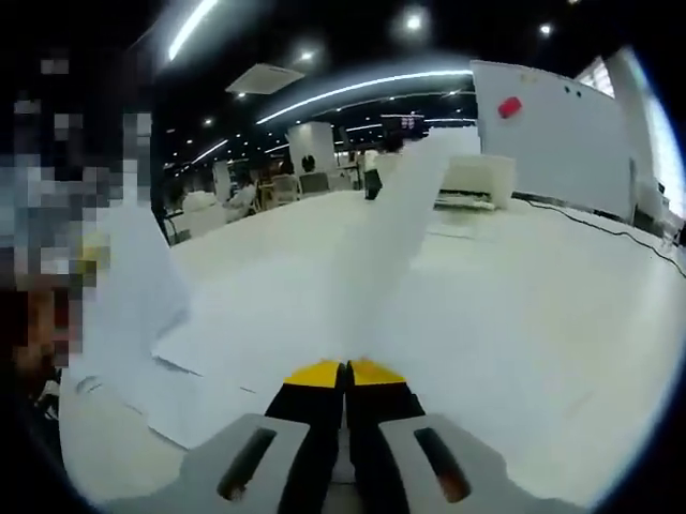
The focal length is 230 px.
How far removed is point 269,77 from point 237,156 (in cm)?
256.6

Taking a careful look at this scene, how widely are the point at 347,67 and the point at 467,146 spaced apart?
3.097 m

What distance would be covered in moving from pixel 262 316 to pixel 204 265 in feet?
0.769

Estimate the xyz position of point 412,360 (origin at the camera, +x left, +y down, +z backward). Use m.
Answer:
(-0.045, 0.067, -0.134)

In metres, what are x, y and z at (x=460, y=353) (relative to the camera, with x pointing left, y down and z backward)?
(-0.079, 0.064, -0.130)

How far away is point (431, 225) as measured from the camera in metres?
0.411

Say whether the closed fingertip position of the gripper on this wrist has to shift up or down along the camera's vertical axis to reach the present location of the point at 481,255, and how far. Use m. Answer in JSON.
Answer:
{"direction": "up", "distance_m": 0.062}

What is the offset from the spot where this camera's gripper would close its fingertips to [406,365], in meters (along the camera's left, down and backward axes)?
(-0.029, 0.013, -0.004)

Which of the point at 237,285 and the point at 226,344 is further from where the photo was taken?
the point at 237,285

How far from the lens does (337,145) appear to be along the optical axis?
5.098m

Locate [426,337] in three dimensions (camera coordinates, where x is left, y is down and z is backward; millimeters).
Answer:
(-60, 58, -152)

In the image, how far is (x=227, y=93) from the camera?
2.546 m

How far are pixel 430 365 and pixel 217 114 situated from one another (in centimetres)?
479.4

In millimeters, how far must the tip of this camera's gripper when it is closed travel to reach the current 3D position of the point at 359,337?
36

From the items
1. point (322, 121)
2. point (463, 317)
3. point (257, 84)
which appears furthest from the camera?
point (322, 121)

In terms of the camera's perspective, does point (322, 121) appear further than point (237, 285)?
Yes

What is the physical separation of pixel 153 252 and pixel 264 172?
5.225m

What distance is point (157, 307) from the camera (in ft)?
0.578

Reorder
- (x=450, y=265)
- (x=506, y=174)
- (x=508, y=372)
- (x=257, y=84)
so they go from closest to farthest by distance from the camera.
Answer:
(x=508, y=372)
(x=450, y=265)
(x=506, y=174)
(x=257, y=84)

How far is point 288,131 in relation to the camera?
4.633 m

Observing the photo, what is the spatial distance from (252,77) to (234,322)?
132.70 inches

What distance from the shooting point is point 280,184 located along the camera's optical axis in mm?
3563

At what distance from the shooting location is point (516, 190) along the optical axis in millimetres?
702

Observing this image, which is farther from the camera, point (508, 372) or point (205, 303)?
point (205, 303)

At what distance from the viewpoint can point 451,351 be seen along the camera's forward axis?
0.438ft

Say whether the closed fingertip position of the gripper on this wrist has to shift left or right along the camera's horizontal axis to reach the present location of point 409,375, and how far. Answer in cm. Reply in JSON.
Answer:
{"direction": "right", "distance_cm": 3.0}

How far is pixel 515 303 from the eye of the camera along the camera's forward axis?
0.163 meters
